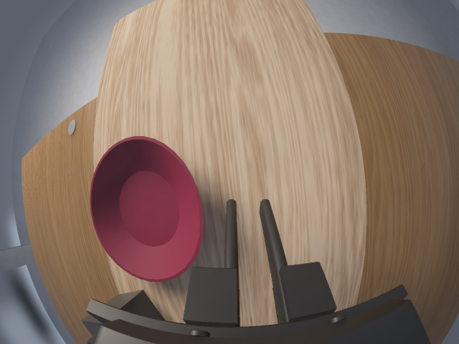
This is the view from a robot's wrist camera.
* **jaws-to-coin translation:** left by 261 mm / up by 39 mm / forward by 126 mm
* **TCP centering move for the plate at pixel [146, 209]:** left by 94 mm / down by 42 mm
* **the plate offset from fingertips along pointing direction:** 47 mm
* **finger alignment to the spot at pixel [120, 287]:** left by 160 mm / down by 157 mm
* **Up/down to aim the jaws at the spot at pixel [140, 212] (camera frame):** down
